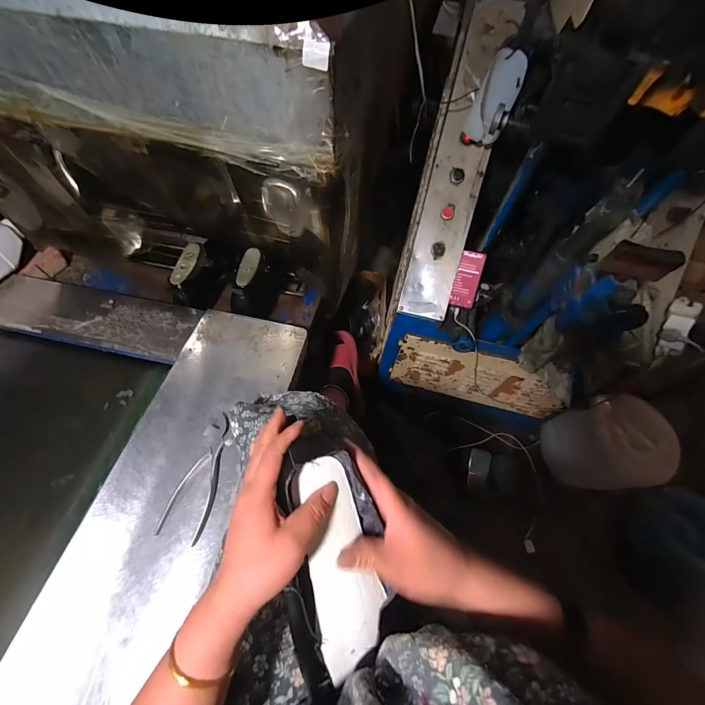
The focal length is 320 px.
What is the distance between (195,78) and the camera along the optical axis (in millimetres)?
419

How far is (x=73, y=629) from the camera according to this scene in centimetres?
41.1

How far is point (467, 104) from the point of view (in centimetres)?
74.5

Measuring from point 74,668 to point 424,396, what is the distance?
107.9 centimetres

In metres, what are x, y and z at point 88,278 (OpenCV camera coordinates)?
(-0.660, -0.187, 0.807)

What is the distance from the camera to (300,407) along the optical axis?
0.51 m

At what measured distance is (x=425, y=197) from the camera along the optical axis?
0.83 meters

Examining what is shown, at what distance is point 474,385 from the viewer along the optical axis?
1.07 meters

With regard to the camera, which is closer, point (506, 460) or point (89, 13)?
point (89, 13)

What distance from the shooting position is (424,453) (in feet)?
3.88

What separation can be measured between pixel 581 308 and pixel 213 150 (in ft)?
2.20

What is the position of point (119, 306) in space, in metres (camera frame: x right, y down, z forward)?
(-0.501, -0.101, 0.693)

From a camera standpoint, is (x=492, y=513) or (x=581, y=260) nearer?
(x=581, y=260)

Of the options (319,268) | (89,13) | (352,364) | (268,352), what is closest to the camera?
(89,13)

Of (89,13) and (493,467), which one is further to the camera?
(493,467)

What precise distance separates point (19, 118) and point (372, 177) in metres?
0.79

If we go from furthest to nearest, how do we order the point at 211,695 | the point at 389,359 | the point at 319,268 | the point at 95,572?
the point at 389,359
the point at 319,268
the point at 95,572
the point at 211,695

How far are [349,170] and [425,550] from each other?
566 millimetres

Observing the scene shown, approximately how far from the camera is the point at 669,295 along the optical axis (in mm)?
791

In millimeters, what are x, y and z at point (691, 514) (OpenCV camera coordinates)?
(1155, 549, 1107)

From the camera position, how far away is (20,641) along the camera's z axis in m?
0.40

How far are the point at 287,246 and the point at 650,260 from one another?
75.7 cm

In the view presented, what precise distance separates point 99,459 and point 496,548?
1206mm
